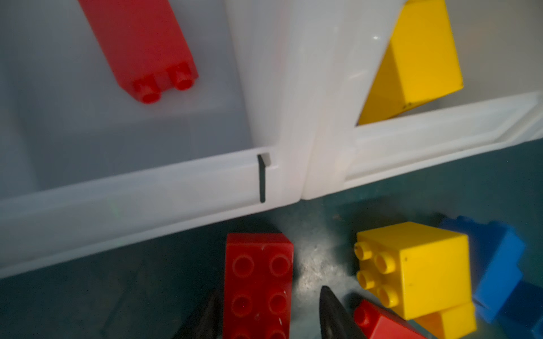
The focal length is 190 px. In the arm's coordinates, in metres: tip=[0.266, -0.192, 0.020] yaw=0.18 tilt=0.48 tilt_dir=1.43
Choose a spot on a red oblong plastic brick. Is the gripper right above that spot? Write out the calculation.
Red oblong plastic brick: pixel (259, 254)
Going straight down, the gripper lands at: (266, 292)
Error right in the image ≈ -0.004 m
Error up in the image ≈ 0.020 m
Image right, in the arm's axes = (cos(yaw), sin(yaw)) = (cos(0.18), sin(0.18)) = (0.984, 0.179)
Image up, in the arm's axes = (-sin(yaw), cos(yaw)) = (-0.179, 0.984)
Move = error right * image right + error up * image up = -0.004 * (0.984, 0.179) + 0.020 * (-0.179, 0.984) = (-0.008, 0.019) m
Target = tip + move = (0.266, -0.192) + (-0.008, 0.019) = (0.258, -0.173) m
Length of the move = sqrt((-0.008)^2 + 0.019^2) = 0.021 m
Lined up (within 0.02 m)? 0.021 >= 0.02, so no
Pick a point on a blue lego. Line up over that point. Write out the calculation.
Blue lego: pixel (493, 252)
Going straight down, the gripper lands at: (266, 292)
Error right in the image ≈ 0.121 m
Error up in the image ≈ 0.017 m
Image right, in the arm's axes = (cos(yaw), sin(yaw)) = (cos(0.18), sin(0.18)) = (0.984, 0.179)
Image up, in the arm's axes = (-sin(yaw), cos(yaw)) = (-0.179, 0.984)
Move = error right * image right + error up * image up = 0.121 * (0.984, 0.179) + 0.017 * (-0.179, 0.984) = (0.116, 0.038) m
Target = tip + move = (0.266, -0.192) + (0.116, 0.038) = (0.382, -0.154) m
Length of the move = sqrt(0.116^2 + 0.038^2) = 0.122 m
Lined up before the move (within 0.02 m)? 0.122 >= 0.02, so no
